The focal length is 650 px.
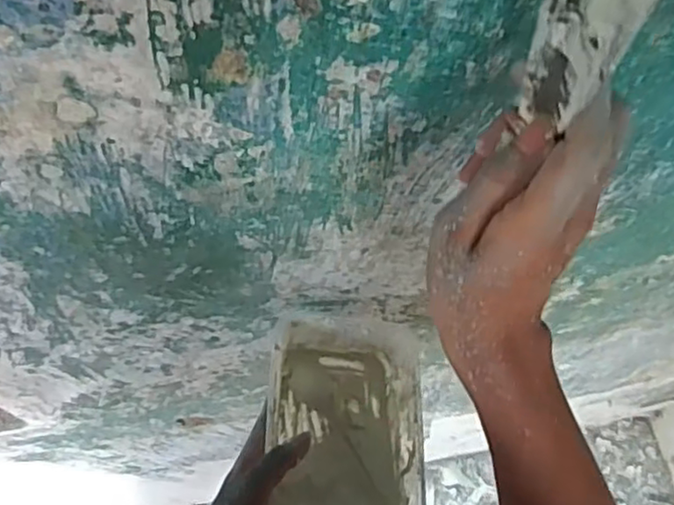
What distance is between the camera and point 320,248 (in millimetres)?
453

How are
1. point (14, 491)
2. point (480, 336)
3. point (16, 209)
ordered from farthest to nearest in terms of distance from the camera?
point (14, 491) > point (16, 209) > point (480, 336)

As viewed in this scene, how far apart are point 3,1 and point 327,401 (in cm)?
39.2

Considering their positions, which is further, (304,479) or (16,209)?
(304,479)

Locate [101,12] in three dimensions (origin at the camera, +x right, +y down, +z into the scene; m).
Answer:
(-0.090, -0.091, 0.249)

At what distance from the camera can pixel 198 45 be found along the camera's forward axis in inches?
10.73

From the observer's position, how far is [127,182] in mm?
346

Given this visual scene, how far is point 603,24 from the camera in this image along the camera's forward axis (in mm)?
222

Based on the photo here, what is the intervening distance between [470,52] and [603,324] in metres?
0.529

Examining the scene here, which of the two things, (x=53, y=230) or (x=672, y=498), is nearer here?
(x=53, y=230)

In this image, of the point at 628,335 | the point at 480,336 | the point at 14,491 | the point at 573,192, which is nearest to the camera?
the point at 573,192

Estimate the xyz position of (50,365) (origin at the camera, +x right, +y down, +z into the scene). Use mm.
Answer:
(-244, 96, 549)

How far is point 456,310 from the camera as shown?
11.82 inches

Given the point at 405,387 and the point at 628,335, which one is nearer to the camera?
the point at 405,387

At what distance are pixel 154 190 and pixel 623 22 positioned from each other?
243mm

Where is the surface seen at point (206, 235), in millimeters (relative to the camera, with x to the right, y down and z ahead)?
(-82, -11, 408)

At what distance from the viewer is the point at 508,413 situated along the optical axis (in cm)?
32.2

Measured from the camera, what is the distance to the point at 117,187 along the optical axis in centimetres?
34.8

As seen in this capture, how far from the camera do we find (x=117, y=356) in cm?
56.2

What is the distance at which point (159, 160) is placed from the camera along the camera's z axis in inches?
13.16

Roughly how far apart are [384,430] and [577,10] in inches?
15.05

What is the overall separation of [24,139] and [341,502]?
35.6cm

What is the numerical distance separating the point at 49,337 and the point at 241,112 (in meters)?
0.293
